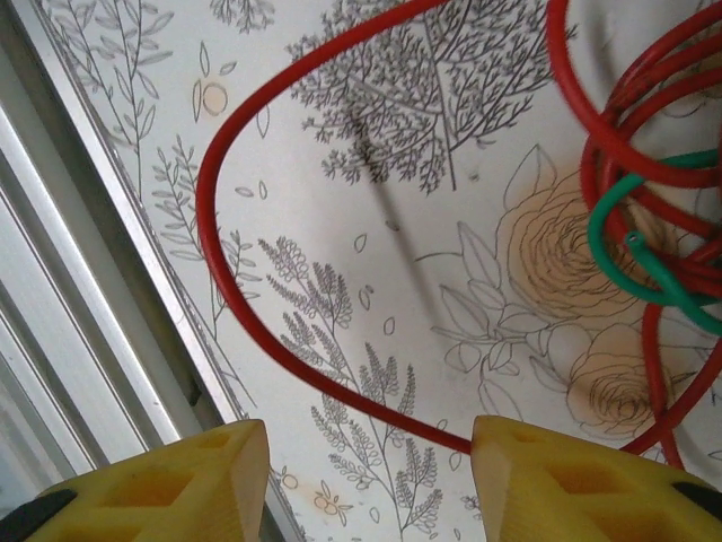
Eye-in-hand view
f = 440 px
**Question:** Estimate the real-world distance between the point at column 434, row 325 and the point at column 528, row 456. In centimeters, please.
**Answer:** 5.2

**Question:** How far away from the viewer does the point at column 528, row 456 sit (centimeters)?
**Answer:** 7.1

**Question:** Give the depth of the point at column 395, row 465 relative to the camera. In centimeters, please.
**Answer:** 13.8

**Question:** how far away is the point at column 581, row 497 from the camera in this shot
In centimeters, please.
**Answer:** 6.0

**Question:** Estimate the distance from the camera to the point at column 394, row 259. In centimeters, please.
**Answer:** 11.6

**Question:** What's the camera depth reading for the point at column 434, row 325 (centimeters)?
**Answer:** 12.0

**Question:** quick q: the point at column 438, row 308 under 6 centimeters from the cam?
**Answer:** no

